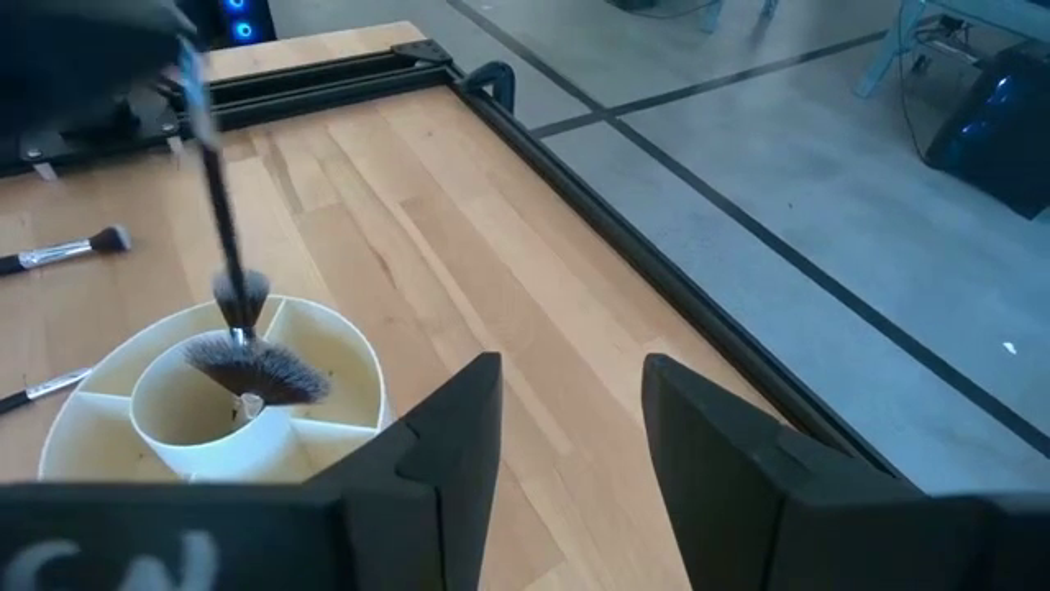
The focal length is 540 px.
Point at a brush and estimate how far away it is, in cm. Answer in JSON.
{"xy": [110, 240], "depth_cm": 43.4}
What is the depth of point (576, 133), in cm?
223.5
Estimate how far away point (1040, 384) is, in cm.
156.0
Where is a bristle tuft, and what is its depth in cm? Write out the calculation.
Location: (260, 368)
Opposite edges: (249, 391), (266, 343)
Apparent span = sqrt((266 - 249)**2 + (391 - 343)**2) = 51 px
True span ~ 2.3 cm
Depth = focal length * true span / apparent span = 540 * 2.3 / 51 = 24.4 cm
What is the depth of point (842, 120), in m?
2.508
